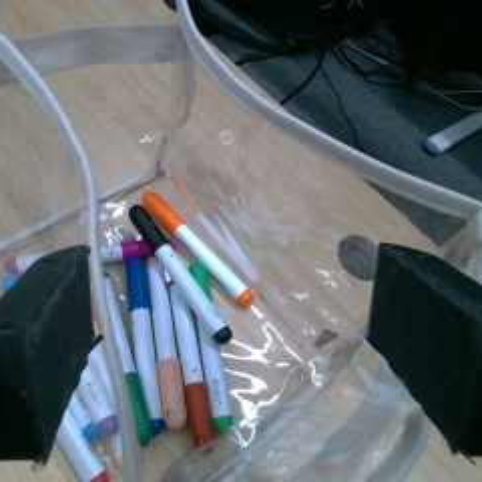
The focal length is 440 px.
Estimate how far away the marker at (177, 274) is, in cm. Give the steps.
Physical size ≈ 13.6 cm
Edges: (131, 207), (225, 342)
Apparent size = √((225 − 131)² + (342 − 207)²) = 165 px
Depth = focal length × physical size / apparent size = 440 × 13.6 / 165 = 36.3 cm
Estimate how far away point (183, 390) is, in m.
0.31
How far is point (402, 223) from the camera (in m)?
0.46
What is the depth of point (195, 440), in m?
0.30
